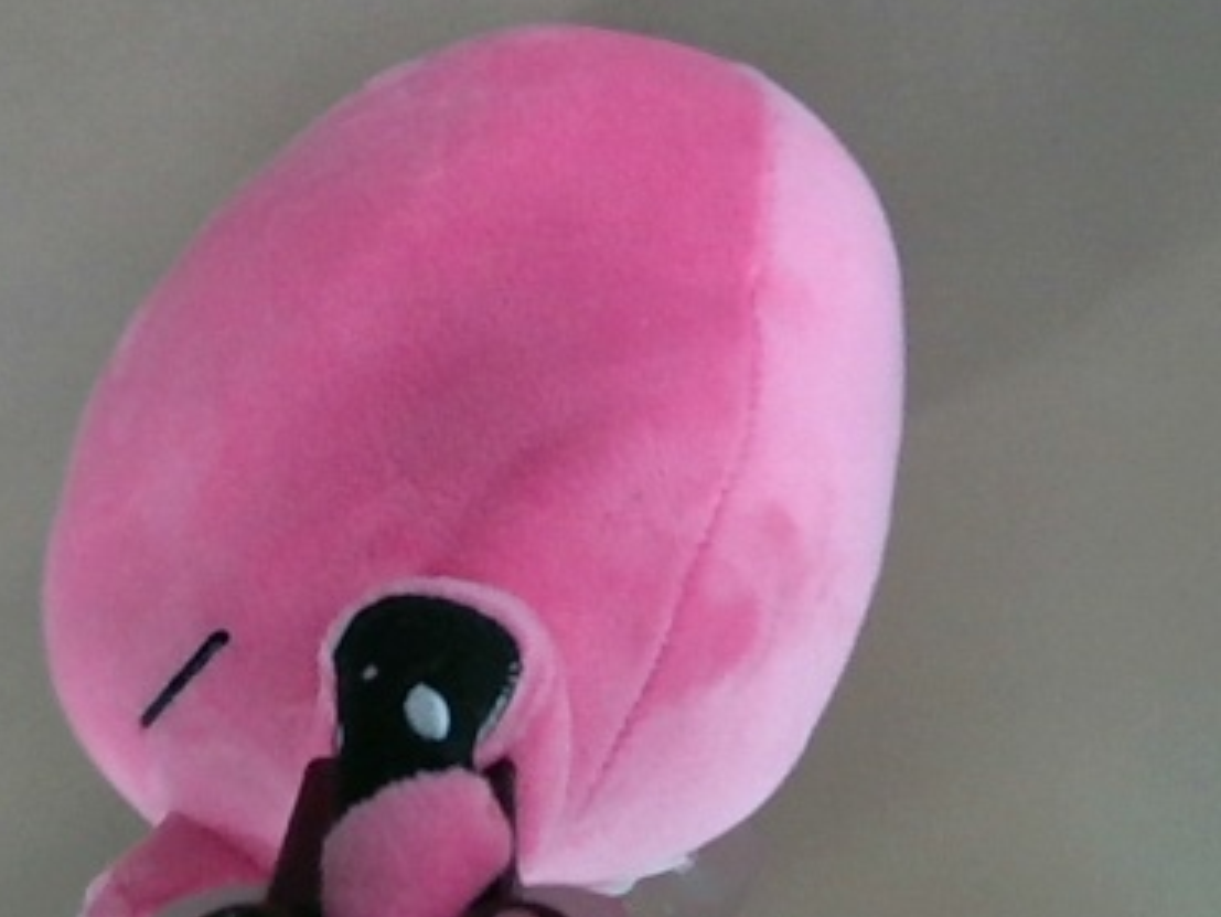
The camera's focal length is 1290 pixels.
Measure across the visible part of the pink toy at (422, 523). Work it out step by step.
Real size: about 12.3 cm
Edges: (136, 322), (783, 777)
Apparent size = sqrt((783 - 136)^2 + (777 - 322)^2) = 791 px
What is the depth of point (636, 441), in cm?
17.7
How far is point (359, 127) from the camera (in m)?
0.203
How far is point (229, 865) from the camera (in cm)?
17.3
